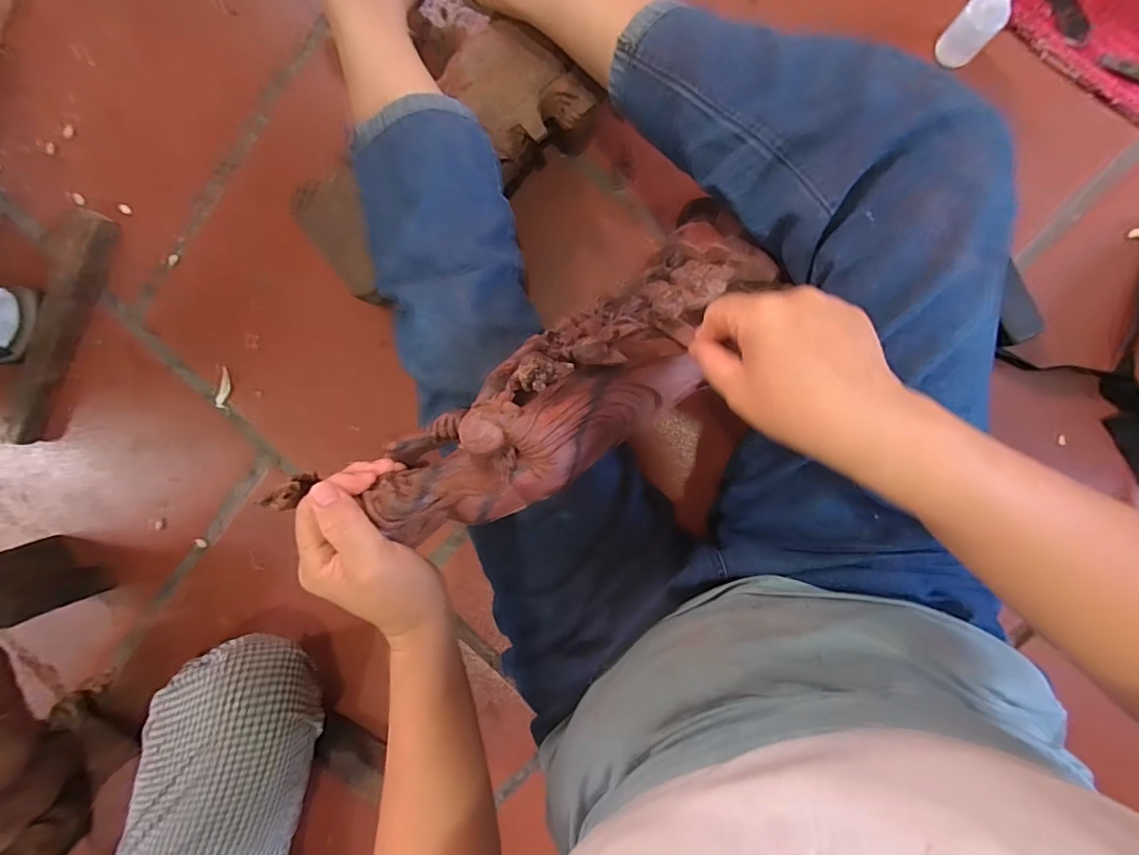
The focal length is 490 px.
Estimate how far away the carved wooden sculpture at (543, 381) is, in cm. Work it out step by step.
Edges: (386, 537), (762, 250)
Real size ≈ 32.7 cm
Apparent size = sqrt((762 - 386)^2 + (537 - 250)^2) = 473 px
Distance = focal length * real size / apparent size = 490 * 32.7 / 473 = 33.9 cm
